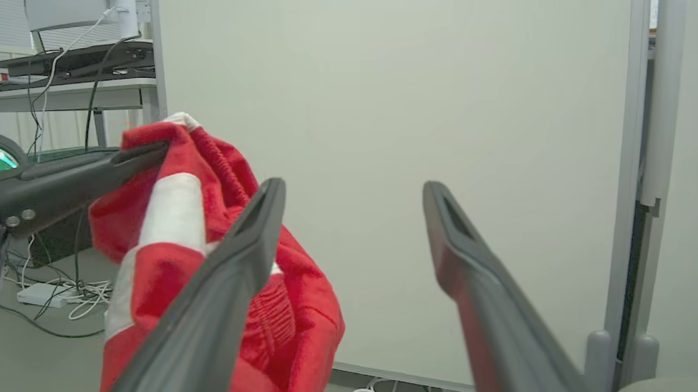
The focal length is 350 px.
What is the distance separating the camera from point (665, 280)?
60.3 cm

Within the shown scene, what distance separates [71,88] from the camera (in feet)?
3.399

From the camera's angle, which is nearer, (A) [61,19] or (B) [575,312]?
(B) [575,312]

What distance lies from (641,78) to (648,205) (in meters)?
0.219

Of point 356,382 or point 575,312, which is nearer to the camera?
point 575,312

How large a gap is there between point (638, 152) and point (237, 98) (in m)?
0.788

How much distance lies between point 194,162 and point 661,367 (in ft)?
2.889

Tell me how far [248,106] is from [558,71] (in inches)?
24.45

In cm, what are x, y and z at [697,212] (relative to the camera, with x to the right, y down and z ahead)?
(59.0, 2.9, 56.1)

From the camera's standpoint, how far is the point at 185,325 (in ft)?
0.225

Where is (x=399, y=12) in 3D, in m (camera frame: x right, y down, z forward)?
(0.094, -0.345, 0.633)

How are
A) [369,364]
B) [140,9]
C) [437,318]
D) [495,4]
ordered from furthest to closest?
[140,9] > [369,364] > [437,318] > [495,4]

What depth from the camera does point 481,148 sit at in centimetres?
64.8

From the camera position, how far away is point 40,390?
2.921ft

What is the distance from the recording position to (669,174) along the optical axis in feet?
1.845

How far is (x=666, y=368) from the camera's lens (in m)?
0.637

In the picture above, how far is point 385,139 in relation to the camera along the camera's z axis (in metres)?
0.699

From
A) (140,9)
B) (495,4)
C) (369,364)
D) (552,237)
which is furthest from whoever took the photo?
(140,9)

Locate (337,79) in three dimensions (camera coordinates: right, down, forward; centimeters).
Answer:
(-2.5, -23.8, 70.1)

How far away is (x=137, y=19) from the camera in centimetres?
109.4

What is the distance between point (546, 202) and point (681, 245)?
0.234 m

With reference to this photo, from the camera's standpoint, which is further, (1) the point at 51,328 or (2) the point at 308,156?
(1) the point at 51,328

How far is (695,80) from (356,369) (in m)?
0.866
